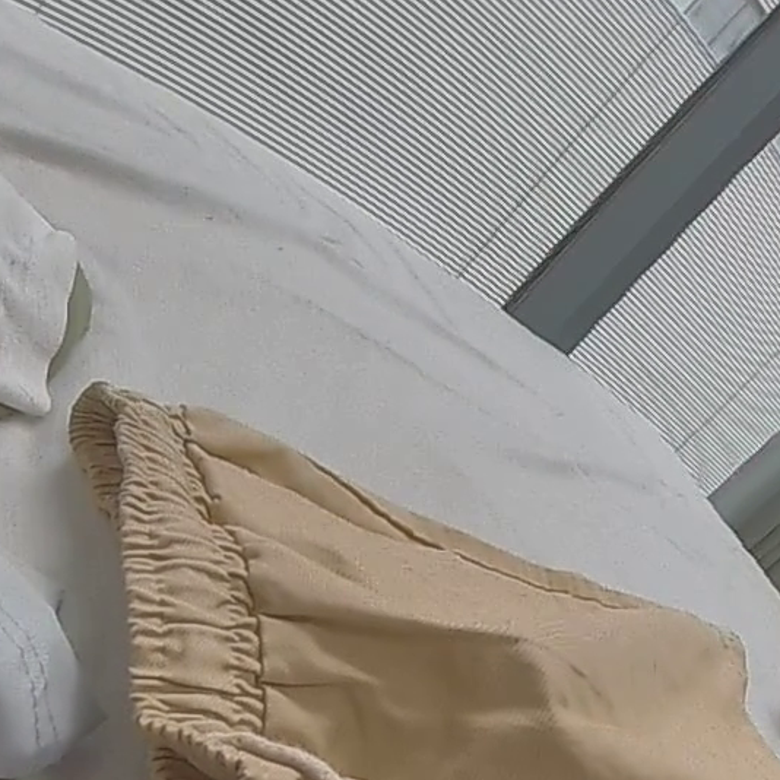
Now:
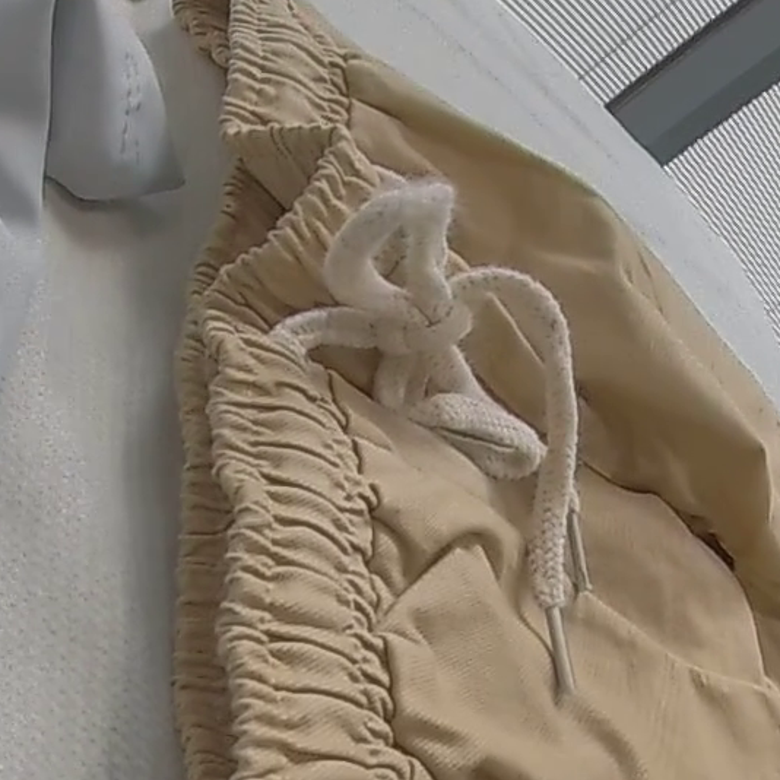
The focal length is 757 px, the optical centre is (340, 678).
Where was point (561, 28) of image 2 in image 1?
[457, 234]
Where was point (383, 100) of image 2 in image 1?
[290, 608]
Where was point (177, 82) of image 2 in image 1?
[83, 550]
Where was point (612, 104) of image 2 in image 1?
[513, 303]
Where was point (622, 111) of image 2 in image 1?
[524, 307]
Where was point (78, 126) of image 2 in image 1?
out of view
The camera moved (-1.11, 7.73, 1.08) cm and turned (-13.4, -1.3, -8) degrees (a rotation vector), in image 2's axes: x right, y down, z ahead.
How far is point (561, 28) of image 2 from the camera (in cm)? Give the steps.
In image 1: (457, 234)
Lens distortion: too large to triangulate
Estimated depth ≈ 100.5 cm
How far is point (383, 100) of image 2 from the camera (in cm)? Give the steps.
In image 1: (290, 608)
Lens distortion: too large to triangulate
Estimated depth ≈ 14.5 cm
